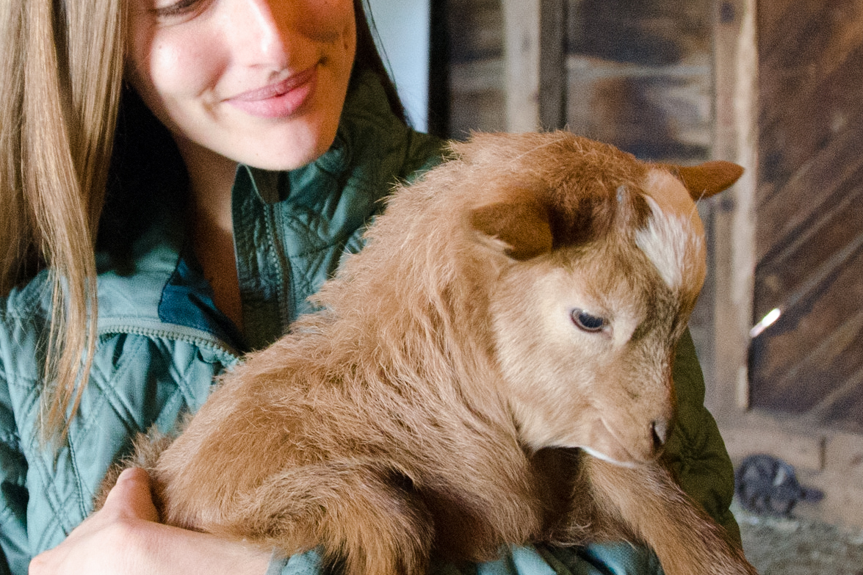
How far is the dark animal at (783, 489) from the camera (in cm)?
529.7
